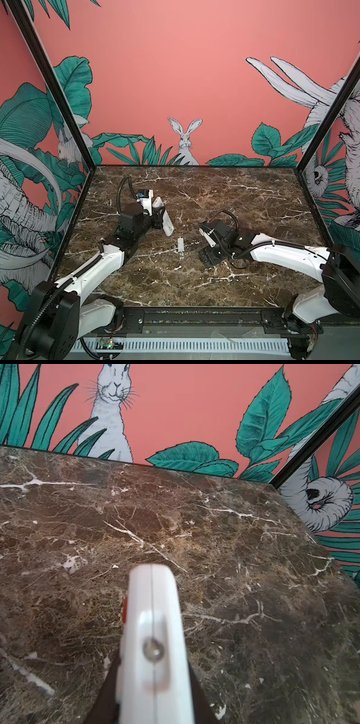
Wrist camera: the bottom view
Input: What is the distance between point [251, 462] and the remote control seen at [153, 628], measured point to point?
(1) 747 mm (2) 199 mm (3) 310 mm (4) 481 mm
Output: 1
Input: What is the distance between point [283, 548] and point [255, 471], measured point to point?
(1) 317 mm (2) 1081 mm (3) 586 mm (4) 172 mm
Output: 1
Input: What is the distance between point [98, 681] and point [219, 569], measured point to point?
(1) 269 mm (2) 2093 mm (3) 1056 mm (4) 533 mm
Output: 1
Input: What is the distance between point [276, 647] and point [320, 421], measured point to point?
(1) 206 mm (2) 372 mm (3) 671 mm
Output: 3
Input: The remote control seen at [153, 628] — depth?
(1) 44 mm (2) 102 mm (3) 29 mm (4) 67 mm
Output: 4
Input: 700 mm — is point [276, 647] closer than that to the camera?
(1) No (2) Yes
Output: 2
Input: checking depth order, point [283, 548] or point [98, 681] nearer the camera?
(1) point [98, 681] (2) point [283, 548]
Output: 1
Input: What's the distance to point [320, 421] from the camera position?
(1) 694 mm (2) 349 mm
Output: 1
